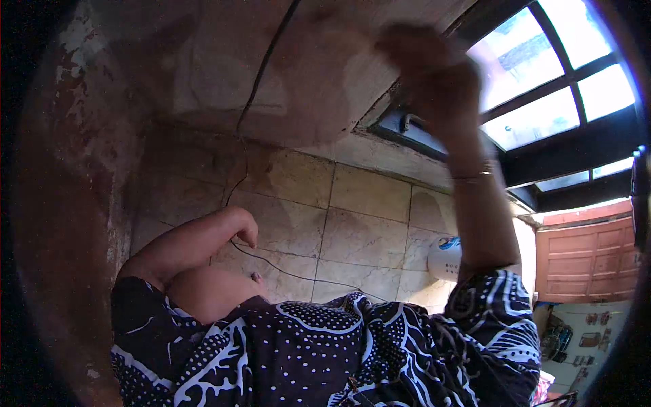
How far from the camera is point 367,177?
676 mm

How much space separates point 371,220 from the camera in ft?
2.157

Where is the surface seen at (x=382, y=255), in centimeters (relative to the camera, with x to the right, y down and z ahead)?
(17.5, 18.2, 64.9)

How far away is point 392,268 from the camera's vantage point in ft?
2.137

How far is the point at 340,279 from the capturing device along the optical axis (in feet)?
1.940

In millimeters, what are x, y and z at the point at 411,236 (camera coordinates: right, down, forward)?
(291, 131, 696)

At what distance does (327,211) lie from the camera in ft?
2.027

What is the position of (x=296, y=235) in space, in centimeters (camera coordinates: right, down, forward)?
(-9.4, 10.1, 58.1)

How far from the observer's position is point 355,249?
2.034ft

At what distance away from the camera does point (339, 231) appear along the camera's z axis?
24.33 inches

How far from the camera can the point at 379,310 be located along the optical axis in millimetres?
258

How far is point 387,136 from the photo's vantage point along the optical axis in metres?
0.475
